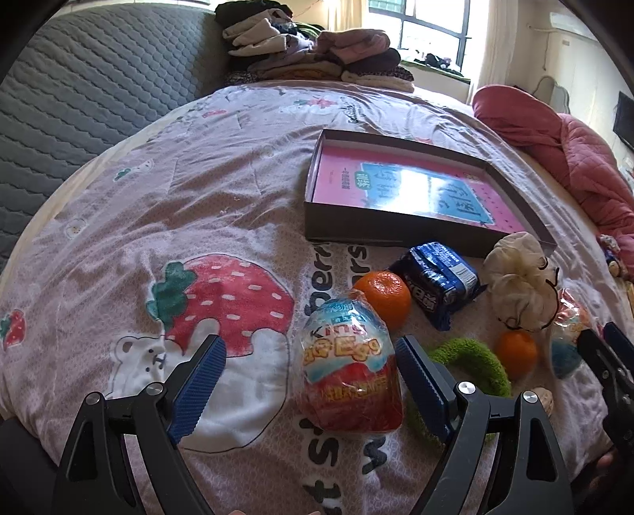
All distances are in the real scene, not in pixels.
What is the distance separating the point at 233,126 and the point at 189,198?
10.39 inches

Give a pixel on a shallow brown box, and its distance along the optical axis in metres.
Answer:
(359, 228), 0.202 metres

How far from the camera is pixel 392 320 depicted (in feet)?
0.457

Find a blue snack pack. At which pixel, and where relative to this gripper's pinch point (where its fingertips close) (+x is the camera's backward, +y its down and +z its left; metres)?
(438, 277), offset (-0.018, -0.031, -0.084)

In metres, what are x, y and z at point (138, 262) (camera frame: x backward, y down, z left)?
(-0.170, -0.007, 0.149)

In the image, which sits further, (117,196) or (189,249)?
(117,196)

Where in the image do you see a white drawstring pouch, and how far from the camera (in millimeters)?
(515, 277), 141 millimeters

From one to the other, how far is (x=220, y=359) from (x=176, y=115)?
2.449 ft

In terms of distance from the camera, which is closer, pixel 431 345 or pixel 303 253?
pixel 431 345

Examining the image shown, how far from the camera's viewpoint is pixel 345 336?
0.341 ft

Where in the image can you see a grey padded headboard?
(91, 91)

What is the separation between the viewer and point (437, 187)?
28.6 cm

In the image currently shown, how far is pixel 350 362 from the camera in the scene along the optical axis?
0.096 m

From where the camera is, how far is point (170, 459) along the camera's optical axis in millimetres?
40

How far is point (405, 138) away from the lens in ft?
1.377

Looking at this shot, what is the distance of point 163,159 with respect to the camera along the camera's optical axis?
1.034 feet

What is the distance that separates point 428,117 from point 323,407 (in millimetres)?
737

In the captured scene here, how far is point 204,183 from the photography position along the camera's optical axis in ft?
0.859

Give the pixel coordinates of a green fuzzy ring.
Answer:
[472, 357]

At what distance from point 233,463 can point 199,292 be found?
0.117 m

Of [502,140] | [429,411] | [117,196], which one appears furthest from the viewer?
[502,140]

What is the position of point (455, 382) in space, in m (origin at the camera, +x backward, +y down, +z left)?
(-0.071, 0.040, -0.052)

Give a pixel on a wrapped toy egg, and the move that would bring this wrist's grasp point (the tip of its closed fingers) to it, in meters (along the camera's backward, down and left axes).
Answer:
(349,372), offset (0.036, 0.007, -0.015)
